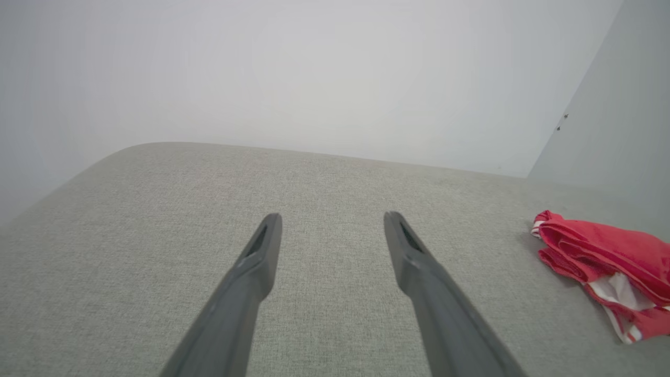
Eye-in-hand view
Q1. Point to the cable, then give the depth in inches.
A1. not found

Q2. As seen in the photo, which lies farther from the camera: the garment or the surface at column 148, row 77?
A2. surface at column 148, row 77

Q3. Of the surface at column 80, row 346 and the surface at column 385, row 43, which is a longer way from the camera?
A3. surface at column 385, row 43

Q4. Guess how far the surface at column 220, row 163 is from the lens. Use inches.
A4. 16.8

